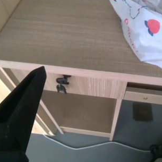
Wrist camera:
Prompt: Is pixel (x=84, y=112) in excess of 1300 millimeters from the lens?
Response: no

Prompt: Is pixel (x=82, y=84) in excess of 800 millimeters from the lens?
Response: no

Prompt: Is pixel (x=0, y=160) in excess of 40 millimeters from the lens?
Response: yes

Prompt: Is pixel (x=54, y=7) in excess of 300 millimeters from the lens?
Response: yes

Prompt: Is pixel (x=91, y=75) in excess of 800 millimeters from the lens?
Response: no

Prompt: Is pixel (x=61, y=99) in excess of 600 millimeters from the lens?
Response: yes

